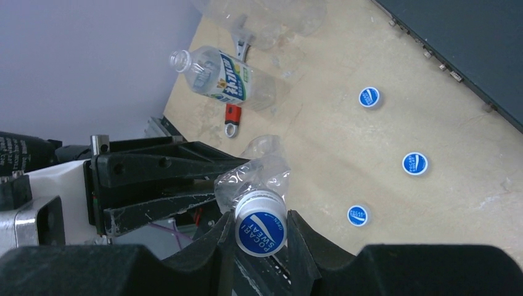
> To slide the blue cap @ (x=369, y=95) away from the centre of the photo, which side of it should I push, left or right?
left
> Suppose the bottle @ (x=220, y=78) exactly fills one box and the blue cap @ (x=369, y=95) exactly fills another. Which box holds the blue cap @ (x=369, y=95), the bigger box or the smaller box?
the smaller box
> To push the blue cap @ (x=369, y=95) aside, should the gripper travel along the right or left part of the frame?
right
> If a lidar swept both from the same distance, which of the bottle @ (x=220, y=78) or the blue cap @ (x=369, y=95) would it hit with fewer beams?
the blue cap
